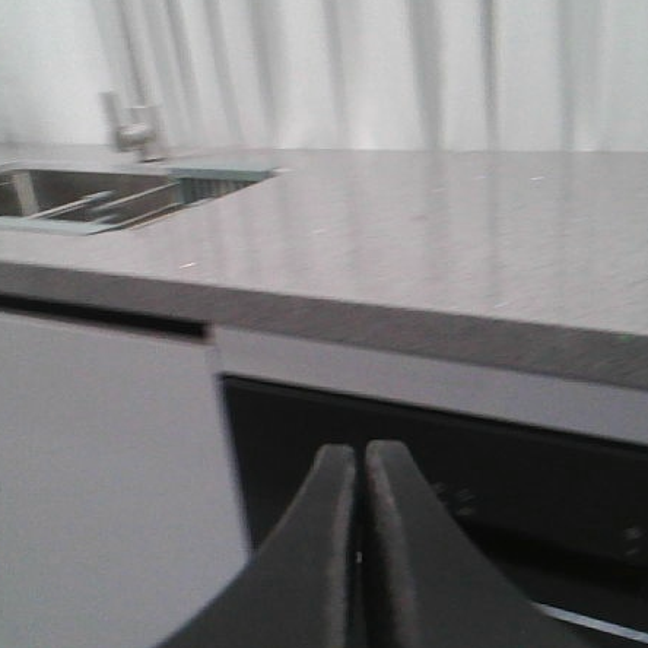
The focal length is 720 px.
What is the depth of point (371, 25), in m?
1.155
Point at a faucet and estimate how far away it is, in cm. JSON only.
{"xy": [139, 136], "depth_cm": 136.3}
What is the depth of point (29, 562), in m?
0.985
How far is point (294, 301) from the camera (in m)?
0.618
